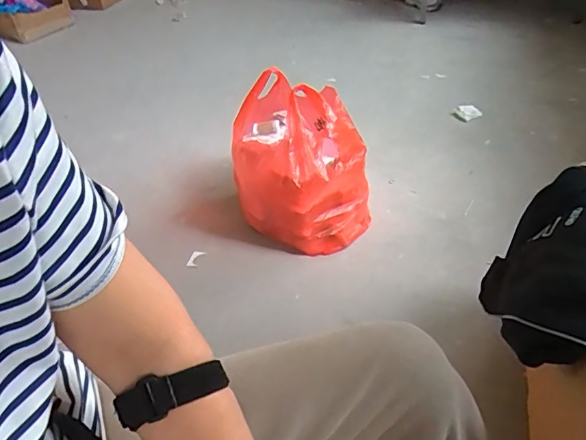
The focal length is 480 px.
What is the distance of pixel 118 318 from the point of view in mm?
310

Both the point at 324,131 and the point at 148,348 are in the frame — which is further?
the point at 324,131

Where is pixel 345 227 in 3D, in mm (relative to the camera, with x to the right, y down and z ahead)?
(144, 22, 1319)

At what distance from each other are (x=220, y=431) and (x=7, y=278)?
16.4 cm

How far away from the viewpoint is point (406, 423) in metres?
0.476

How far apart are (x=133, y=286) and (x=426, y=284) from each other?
1002 mm

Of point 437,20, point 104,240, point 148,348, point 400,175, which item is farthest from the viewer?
point 437,20

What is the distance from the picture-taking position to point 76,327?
0.993ft

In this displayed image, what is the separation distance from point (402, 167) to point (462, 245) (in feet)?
1.178

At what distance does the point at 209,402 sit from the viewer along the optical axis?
31.1cm

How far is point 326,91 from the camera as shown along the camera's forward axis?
1439 mm

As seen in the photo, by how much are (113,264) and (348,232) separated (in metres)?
1.081

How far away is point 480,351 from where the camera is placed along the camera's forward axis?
1016 millimetres

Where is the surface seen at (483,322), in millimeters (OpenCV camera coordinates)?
(406, 218, 1022)

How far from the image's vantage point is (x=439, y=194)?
144.0 centimetres

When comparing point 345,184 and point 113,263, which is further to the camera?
point 345,184

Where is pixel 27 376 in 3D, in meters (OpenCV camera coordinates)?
(-0.137, 0.081, 0.247)

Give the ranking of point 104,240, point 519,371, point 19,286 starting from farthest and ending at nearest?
point 519,371, point 104,240, point 19,286

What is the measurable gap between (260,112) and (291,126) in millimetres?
198

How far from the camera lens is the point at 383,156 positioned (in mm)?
1588

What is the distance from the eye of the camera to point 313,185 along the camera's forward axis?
1191 mm

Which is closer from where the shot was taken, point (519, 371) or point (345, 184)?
point (519, 371)

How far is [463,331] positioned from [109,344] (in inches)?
36.04
